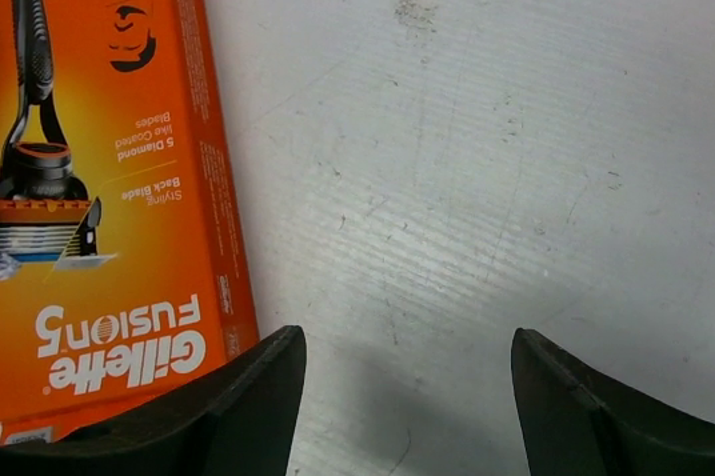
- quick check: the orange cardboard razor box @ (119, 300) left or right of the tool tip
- left
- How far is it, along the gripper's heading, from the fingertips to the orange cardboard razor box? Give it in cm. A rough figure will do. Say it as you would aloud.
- two centimetres
